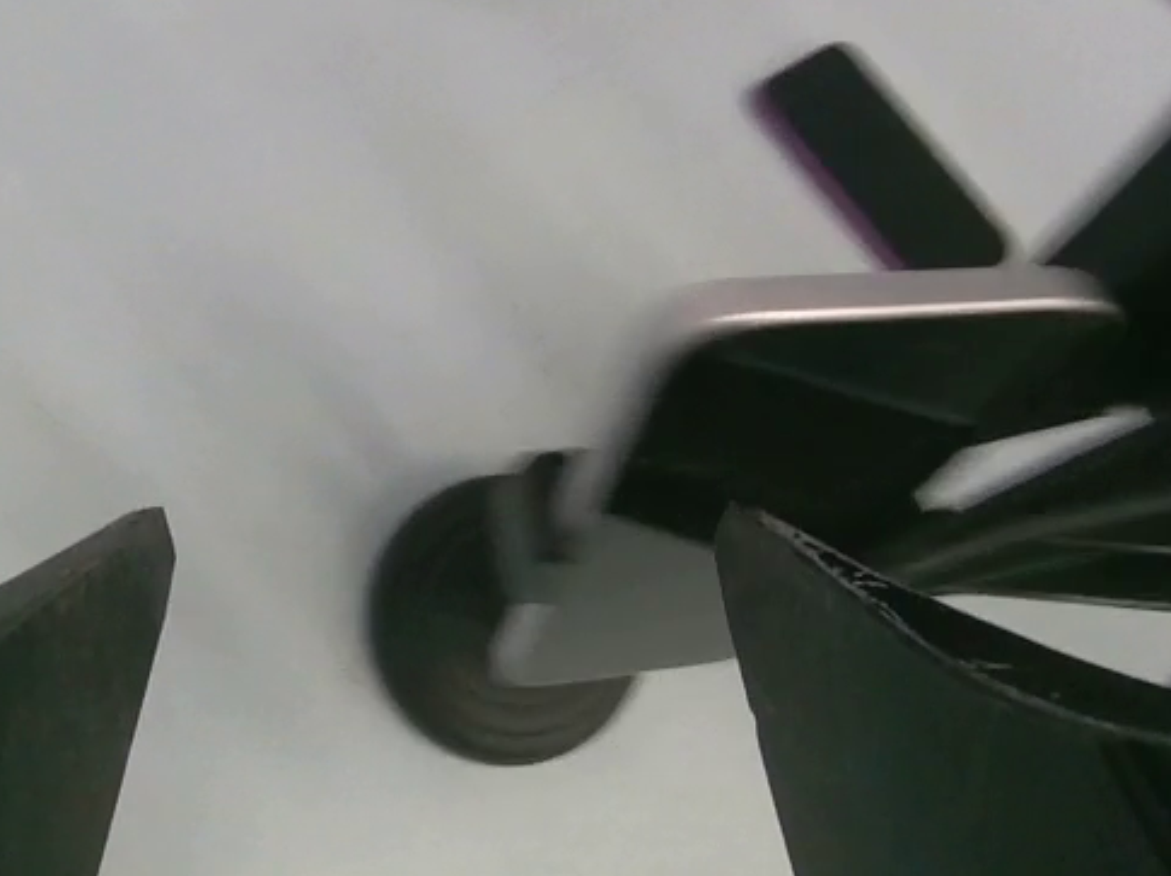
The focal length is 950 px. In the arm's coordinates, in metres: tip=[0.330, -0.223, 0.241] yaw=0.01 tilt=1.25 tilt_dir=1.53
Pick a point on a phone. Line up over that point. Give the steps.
Phone: at (846, 131)
Going straight down, the gripper lands at: (358, 662)
Error right in the image ≈ 0.242 m
Error up in the image ≈ 0.267 m
Image right, in the arm's axes = (cos(yaw), sin(yaw)) = (cos(0.01), sin(0.01)) = (1.000, 0.010)
Image up, in the arm's axes = (-sin(yaw), cos(yaw)) = (-0.010, 1.000)
Move = error right × image right + error up × image up = 0.242 × (1.000, 0.010) + 0.267 × (-0.010, 1.000) = (0.239, 0.269) m
Target = tip + move = (0.330, -0.223) + (0.239, 0.269) = (0.569, 0.046) m
Length of the move = √(0.239² + 0.269²) = 0.360 m
Lined up before the move (within 0.02 m)? 0.360 ≥ 0.02, so no
